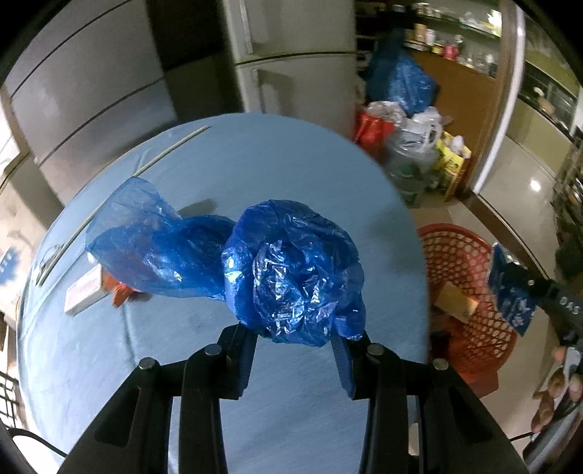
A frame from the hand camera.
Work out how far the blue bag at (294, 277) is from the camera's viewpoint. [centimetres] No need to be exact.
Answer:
8 cm
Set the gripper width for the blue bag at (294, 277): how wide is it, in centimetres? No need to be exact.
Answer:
6 cm
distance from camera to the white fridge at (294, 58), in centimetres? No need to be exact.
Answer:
59 cm
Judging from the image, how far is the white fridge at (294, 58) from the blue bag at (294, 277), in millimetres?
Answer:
858 mm
